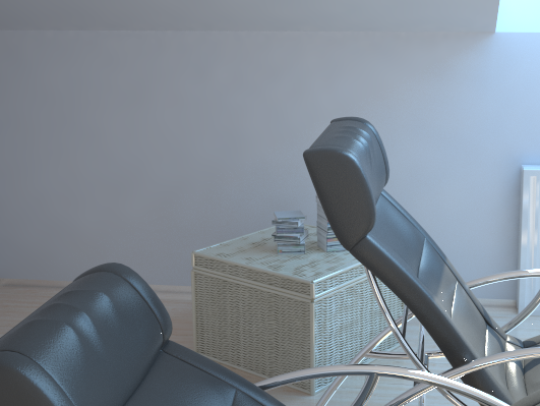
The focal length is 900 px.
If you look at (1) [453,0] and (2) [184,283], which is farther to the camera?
(2) [184,283]

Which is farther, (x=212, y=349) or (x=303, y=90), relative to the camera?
(x=303, y=90)

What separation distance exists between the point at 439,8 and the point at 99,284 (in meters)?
2.63

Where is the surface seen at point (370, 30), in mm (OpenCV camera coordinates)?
(535, -919, 4726)

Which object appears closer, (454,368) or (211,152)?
(454,368)

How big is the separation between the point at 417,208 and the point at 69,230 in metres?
2.02

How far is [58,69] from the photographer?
513 cm

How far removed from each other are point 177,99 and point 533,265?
2137 mm

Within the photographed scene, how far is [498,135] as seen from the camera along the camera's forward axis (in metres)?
4.74

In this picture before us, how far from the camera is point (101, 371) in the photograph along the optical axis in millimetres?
2237

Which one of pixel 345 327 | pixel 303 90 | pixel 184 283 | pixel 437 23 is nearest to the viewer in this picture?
pixel 345 327

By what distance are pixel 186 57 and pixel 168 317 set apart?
8.58ft

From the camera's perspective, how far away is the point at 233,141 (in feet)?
16.5

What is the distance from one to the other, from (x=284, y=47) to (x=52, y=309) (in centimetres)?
287

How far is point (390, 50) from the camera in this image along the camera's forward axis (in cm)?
475

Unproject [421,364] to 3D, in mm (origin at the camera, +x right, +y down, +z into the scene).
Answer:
(477, 506, 2846)

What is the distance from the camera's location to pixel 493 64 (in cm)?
466

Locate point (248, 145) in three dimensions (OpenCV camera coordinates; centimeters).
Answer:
(-12, -32, 502)

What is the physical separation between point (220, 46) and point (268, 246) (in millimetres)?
1233

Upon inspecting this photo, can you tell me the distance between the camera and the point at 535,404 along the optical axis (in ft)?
7.95

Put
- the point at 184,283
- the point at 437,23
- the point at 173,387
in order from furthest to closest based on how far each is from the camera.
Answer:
the point at 184,283
the point at 437,23
the point at 173,387

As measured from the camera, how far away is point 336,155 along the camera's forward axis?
2.71 m

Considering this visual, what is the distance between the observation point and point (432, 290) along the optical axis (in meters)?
3.07
